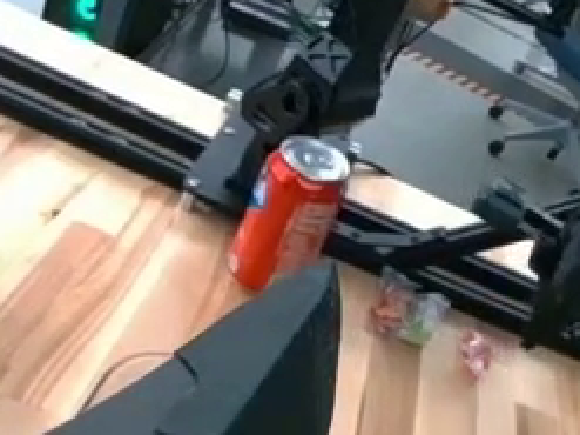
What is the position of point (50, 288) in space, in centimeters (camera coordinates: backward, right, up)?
(-56.7, -16.3, -4.8)

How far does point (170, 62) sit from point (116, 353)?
6.630ft

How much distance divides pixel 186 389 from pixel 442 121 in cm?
330.8

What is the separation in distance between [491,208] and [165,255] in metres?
0.27

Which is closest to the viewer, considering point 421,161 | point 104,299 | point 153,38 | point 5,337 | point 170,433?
point 170,433

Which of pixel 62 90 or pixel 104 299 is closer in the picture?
pixel 104 299

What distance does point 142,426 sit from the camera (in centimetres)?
6.5

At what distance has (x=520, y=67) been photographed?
3858 mm

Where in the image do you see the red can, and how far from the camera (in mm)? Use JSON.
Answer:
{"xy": [285, 212], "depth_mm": 583}

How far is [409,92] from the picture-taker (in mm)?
3389

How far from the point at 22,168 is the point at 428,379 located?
1.218ft

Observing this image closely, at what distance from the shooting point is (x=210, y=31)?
9.030ft

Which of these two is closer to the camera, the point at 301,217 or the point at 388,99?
the point at 301,217

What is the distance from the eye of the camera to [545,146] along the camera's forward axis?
11.185ft

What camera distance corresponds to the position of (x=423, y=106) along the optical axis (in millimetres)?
3321

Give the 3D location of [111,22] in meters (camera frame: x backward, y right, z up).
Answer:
(-1.943, -0.431, 0.483)

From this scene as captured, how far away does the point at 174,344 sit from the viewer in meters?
0.56

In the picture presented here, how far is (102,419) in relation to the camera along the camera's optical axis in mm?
67
